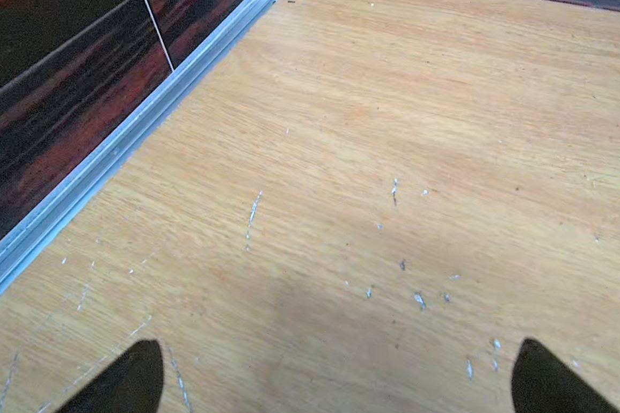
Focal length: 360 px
Input: fingertips to the thin white scratch seen at (18, 352), forward component along the tool axis only in centimetres?
Output: 5.0
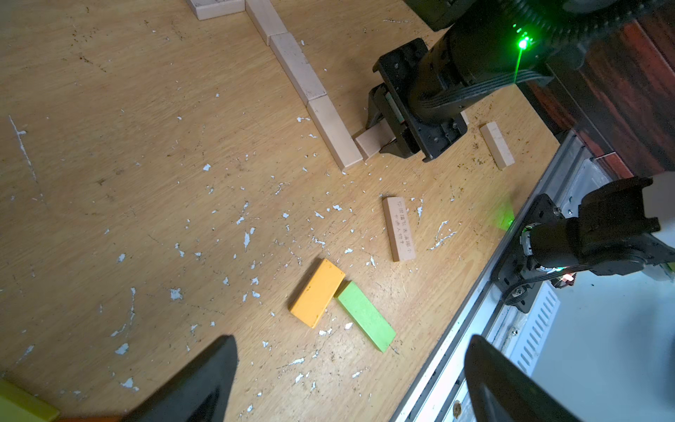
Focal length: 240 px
Input: fingertips to the green block seen at (352, 299), forward component along the tool axis only in centimetres?
Output: 12.4
